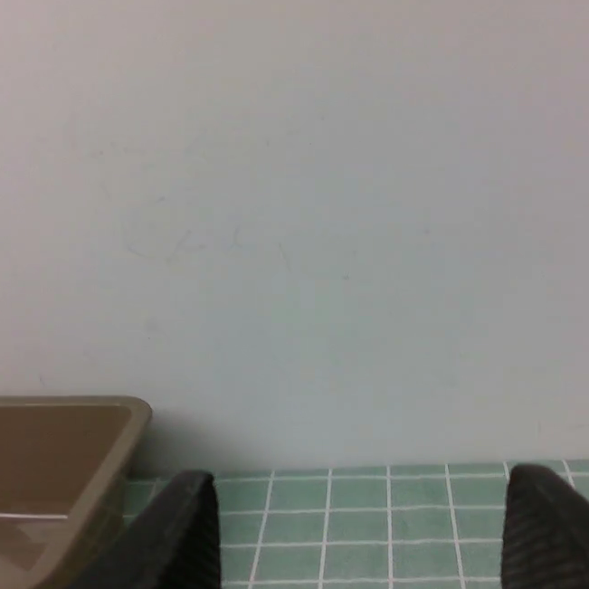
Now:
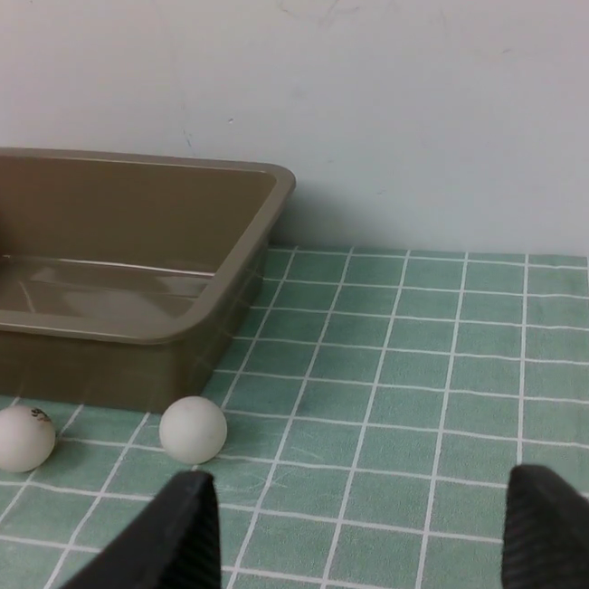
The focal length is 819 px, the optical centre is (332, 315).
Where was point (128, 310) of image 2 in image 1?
out of view
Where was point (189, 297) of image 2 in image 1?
[41, 545]
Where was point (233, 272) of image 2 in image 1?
[86, 513]
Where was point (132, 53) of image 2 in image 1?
out of view
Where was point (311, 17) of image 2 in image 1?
[161, 260]
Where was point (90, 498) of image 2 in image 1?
out of view
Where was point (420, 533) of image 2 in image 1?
out of view
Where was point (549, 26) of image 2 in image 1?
[381, 259]
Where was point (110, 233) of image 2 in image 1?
out of view
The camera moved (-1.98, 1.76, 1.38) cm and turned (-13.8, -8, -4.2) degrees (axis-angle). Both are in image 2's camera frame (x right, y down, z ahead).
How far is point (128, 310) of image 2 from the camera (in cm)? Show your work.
Match in image 1: out of view, so can't triangulate
Depth ~ 64.5 cm
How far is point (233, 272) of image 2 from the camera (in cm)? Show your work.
Match in image 1: (86, 513)
Lens distortion: small
With the camera's turn undone = (86, 513) rotated by (13.8, 8, 4.2) degrees = (205, 296)
Shift in x = 205 - 233 = -28 px
Pixels from centre = 205 - 332 = -127 px
Depth = (focal length * move right - pixels from centre * move ahead) / shift = (819 * (-1.98) - (-127) * 1.38) / (-28) = (-1621.62 - (-175.26)) / (-28) = -1446.36 / (-28) = 51.7 cm
